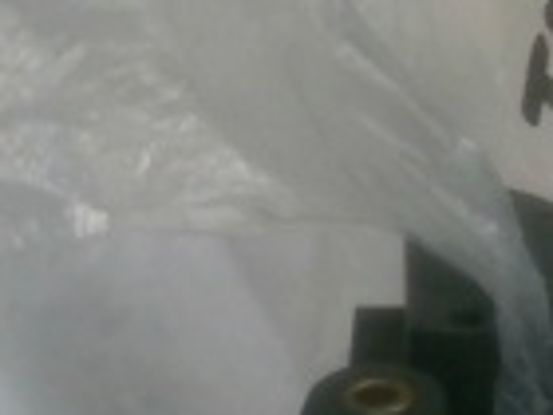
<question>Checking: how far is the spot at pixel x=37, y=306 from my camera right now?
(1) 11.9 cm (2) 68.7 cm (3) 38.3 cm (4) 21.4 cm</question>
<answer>4</answer>
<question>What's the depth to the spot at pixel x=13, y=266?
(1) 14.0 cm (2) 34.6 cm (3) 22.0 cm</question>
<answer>3</answer>
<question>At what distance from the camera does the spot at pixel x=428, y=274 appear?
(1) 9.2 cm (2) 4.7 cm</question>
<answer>1</answer>
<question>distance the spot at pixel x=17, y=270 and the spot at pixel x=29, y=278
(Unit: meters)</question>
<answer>0.004 m</answer>
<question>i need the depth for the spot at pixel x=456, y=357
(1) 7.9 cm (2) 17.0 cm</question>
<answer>1</answer>
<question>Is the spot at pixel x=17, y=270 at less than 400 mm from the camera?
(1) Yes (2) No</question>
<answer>1</answer>
